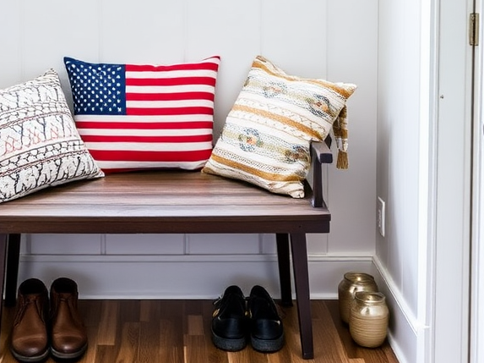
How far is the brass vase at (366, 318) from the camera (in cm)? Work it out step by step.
Edges: (369, 290), (369, 348)
Actual size ≈ 19.2 cm
Size in pixels = 348 - 290 = 58 px
Focal length ≈ 990 px
Distance = focal length * actual size / size in pixels = 990 * 19.2 / 58 = 327.7 cm
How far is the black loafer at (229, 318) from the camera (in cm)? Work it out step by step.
Edges: (232, 285), (232, 351)
Actual size ≈ 22.1 cm
Size in pixels = 351 - 285 = 66 px
Distance = focal length * actual size / size in pixels = 990 * 22.1 / 66 = 331.5 cm
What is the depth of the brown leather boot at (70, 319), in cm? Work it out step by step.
Edges: (66, 277), (69, 362)
Actual size ≈ 28.1 cm
Size in pixels = sqrt((69 - 66)^2 + (362 - 277)^2) = 85 px
Distance = focal length * actual size / size in pixels = 990 * 28.1 / 85 = 327.3 cm
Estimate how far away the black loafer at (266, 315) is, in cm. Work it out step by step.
Edges: (262, 286), (266, 353)
Actual size ≈ 22.2 cm
Size in pixels = sqrt((266 - 262)^2 + (353 - 286)^2) = 67 px
Distance = focal length * actual size / size in pixels = 990 * 22.2 / 67 = 328.0 cm
